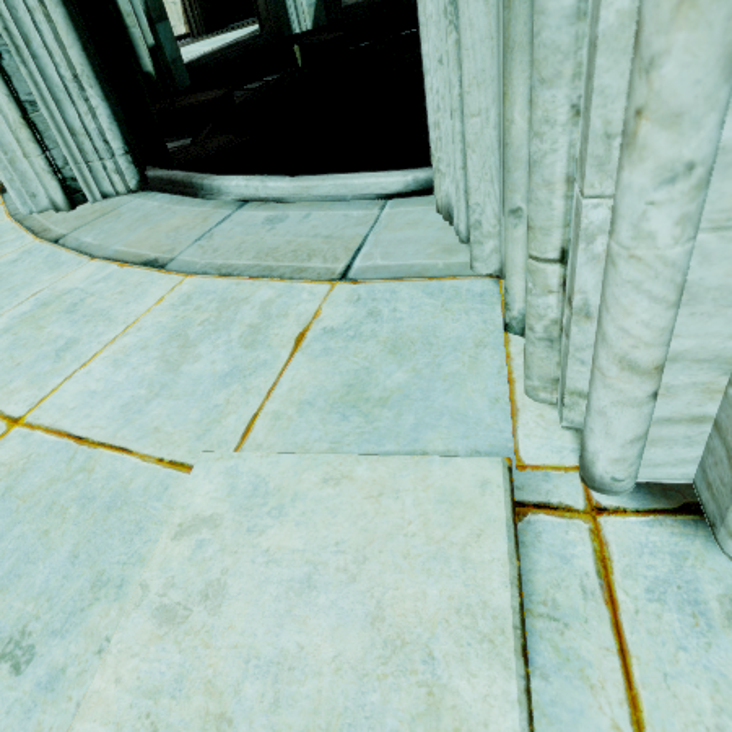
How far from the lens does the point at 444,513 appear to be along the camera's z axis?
1116 millimetres

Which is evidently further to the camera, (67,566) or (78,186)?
(78,186)

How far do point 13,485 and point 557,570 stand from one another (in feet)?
4.82

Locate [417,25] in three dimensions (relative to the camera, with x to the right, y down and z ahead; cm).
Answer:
(87, -595, 895)

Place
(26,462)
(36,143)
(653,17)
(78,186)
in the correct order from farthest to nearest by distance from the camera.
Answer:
(78,186), (36,143), (26,462), (653,17)

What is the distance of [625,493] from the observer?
117cm

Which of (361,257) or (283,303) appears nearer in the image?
(283,303)

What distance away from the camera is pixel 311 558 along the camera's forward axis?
1082 millimetres

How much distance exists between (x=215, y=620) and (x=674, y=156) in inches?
42.5

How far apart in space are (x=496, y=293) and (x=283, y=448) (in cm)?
89

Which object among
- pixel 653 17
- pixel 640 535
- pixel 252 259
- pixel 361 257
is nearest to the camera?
pixel 653 17

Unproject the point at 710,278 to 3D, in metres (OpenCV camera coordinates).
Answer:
(0.53, -0.14, 0.84)

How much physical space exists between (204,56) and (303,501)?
8.17 m

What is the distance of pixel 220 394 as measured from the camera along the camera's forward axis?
1.63 m

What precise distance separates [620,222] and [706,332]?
274mm

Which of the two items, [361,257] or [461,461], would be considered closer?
[461,461]

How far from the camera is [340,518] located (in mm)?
1144

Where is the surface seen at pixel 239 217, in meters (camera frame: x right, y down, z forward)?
(-0.67, -0.79, 2.68)

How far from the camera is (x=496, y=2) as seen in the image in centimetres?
133

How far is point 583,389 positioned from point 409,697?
72 centimetres

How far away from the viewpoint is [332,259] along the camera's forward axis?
7.10ft

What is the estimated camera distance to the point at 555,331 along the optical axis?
4.01 feet

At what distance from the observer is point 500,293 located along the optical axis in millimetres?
1781
